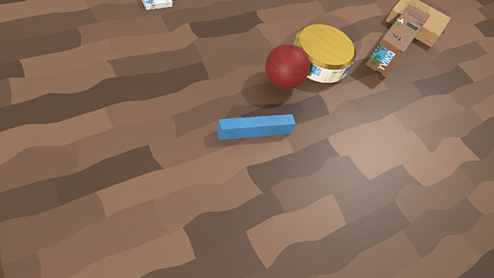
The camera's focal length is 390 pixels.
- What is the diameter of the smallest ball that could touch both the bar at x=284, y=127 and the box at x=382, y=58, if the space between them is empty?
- 17 cm
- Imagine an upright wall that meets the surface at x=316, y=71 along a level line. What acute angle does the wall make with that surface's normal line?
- 90 degrees
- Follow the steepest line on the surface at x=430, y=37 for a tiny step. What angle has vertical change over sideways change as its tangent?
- 90 degrees
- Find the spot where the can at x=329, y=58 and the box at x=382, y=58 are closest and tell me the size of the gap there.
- 3 cm
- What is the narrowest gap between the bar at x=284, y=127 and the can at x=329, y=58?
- 8 cm
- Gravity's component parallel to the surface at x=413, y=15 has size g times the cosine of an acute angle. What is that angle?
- 90 degrees
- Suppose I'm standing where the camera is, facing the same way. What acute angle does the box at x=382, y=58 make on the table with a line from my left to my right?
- 55 degrees
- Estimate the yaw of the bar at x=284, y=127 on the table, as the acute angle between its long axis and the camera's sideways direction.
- 13 degrees
